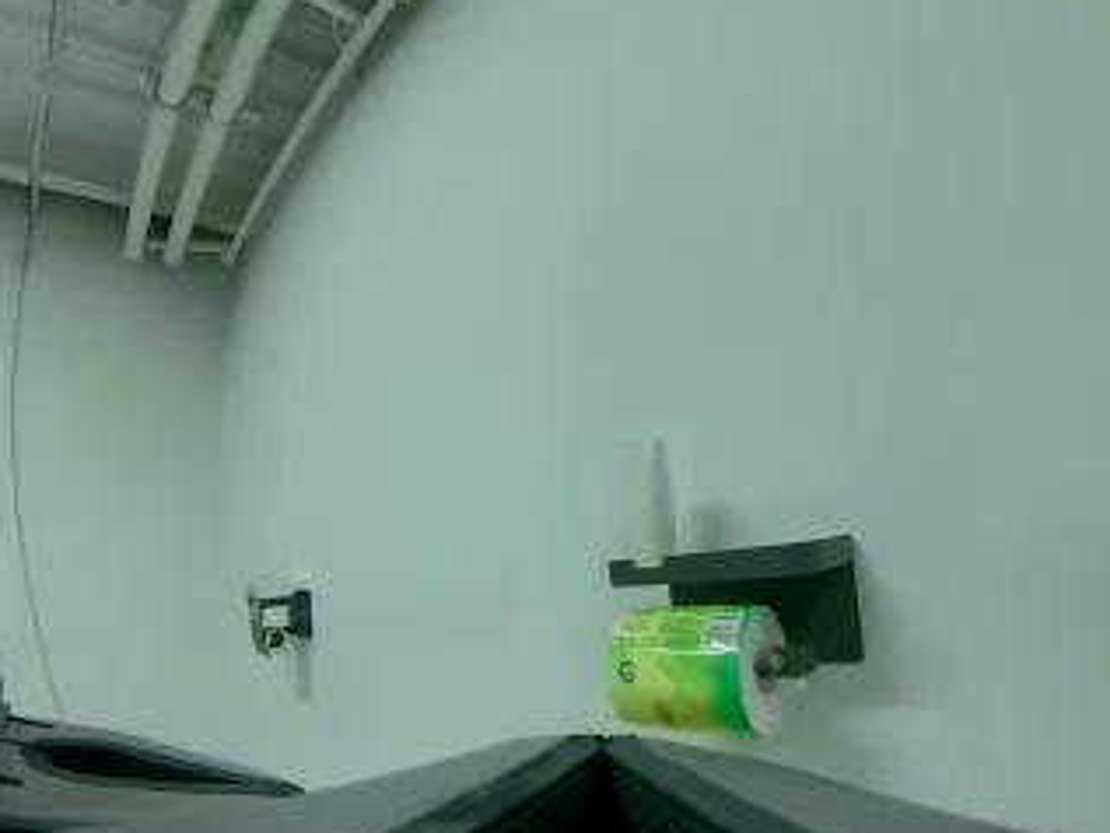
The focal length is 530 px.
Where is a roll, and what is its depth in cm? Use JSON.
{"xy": [691, 673], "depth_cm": 31.3}
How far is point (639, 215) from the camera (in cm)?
52.1
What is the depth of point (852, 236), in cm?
37.2
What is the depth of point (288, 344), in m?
1.301
